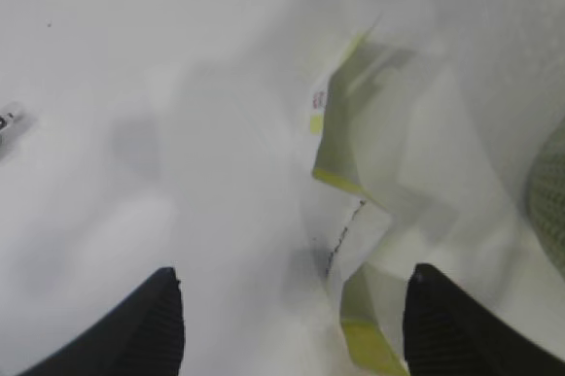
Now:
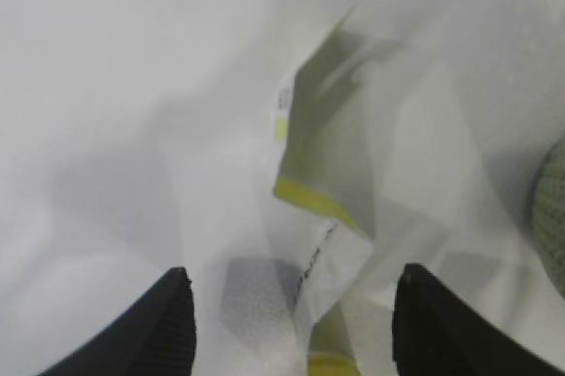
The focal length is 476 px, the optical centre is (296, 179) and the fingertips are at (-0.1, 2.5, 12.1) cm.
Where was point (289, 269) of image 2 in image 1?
[321, 245]
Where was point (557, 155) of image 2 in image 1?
[553, 144]
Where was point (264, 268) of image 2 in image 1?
[301, 244]
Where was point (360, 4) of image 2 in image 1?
[380, 19]
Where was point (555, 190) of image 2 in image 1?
[551, 174]
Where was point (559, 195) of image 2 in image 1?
[555, 178]
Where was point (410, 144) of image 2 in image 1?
[424, 136]
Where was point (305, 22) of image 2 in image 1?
[332, 33]
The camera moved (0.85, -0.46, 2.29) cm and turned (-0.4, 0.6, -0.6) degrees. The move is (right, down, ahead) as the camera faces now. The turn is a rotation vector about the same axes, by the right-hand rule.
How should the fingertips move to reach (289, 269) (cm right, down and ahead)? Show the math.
Match in image 1: (321, 245)
Lens distortion: small
Corrected for the turn = (321, 245) rotated by (0.4, -0.6, 0.6) degrees = (315, 242)
Disparity in y = 242 - 269 = -27 px
Pixels from centre = 242 - 179 = 63 px
Depth = (focal length * move down - pixels from centre * move ahead) / disparity = (476 * (-0.46) - 63 * 2.29) / (-27) = (-218.96 - 144.27) / (-27) = -363.23 / (-27) = 13.5 cm
Right of the camera = (x - centre x) * depth / focal length = (289 - 296) * 13.5 / 476 = -0.2 cm
Down from the camera = (y - centre y) * depth / focal length = (269 - 179) * 13.5 / 476 = 2.6 cm
Offset = (right, down, depth) - fingertips = (-0.2, 2.6, 13.5) - (-0.1, 2.5, 12.1) = (-0.1, 0.1, 1.4) cm
Would closing now pinch that exact spot? maybe
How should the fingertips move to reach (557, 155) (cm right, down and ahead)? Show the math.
Match in image 1: (553, 144)
Lens distortion: small
Corrected for the turn = (553, 144) rotated by (0.4, -0.6, 0.6) degrees = (547, 144)
Disparity in y = 144 - 155 = -11 px
Pixels from centre = 144 - 179 = -35 px
Depth = (focal length * move down - pixels from centre * move ahead) / disparity = (476 * (-0.46) - (-35) * 2.29) / (-11) = (-218.96 - (-80.15)) / (-11) = -138.81 / (-11) = 12.6 cm
Right of the camera = (x - centre x) * depth / focal length = (557 - 296) * 12.6 / 476 = 6.9 cm
Down from the camera = (y - centre y) * depth / focal length = (155 - 179) * 12.6 / 476 = -0.6 cm
Offset = (right, down, depth) - fingertips = (6.9, -0.6, 12.6) - (-0.1, 2.5, 12.1) = (7.0, -3.1, 0.5) cm
Would closing now pinch that exact spot? no
